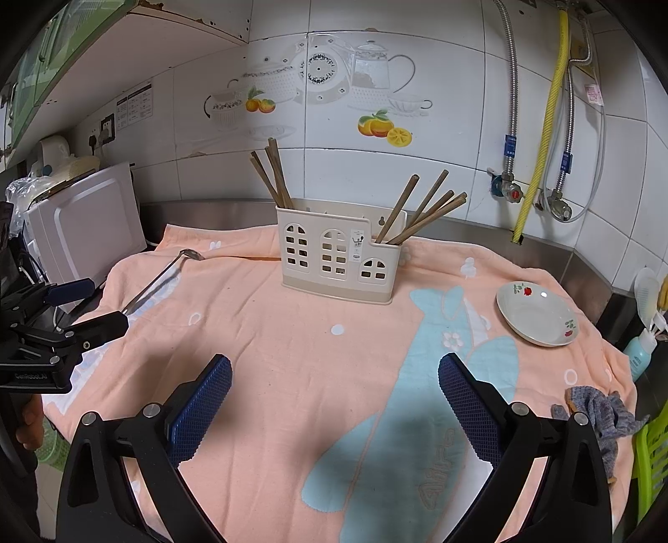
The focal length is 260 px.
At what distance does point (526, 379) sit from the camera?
272 mm

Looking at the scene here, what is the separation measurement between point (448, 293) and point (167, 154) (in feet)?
2.334

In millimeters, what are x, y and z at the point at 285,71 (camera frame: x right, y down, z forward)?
(-89, -400, 354)

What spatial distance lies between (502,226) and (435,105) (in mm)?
279

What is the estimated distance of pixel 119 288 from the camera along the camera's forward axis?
37.6cm

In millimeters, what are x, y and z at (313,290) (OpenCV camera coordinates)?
(-33, 11, 432)

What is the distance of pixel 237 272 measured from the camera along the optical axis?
0.472m

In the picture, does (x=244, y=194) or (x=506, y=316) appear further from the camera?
(x=244, y=194)

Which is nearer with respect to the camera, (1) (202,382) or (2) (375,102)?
(1) (202,382)

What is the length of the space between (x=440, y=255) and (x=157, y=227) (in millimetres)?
700

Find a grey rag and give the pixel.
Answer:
(601, 411)

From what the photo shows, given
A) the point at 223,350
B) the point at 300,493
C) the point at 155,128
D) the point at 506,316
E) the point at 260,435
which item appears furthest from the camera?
the point at 155,128

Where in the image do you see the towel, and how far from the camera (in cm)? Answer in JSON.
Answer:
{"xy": [291, 354], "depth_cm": 32.2}

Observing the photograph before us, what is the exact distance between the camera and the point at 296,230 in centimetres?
38.1

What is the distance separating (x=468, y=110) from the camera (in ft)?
1.114

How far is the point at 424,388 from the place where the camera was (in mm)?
280

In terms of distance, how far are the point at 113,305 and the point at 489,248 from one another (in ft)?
2.447

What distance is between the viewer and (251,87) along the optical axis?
1.243ft

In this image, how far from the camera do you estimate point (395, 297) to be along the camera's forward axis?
0.435 meters
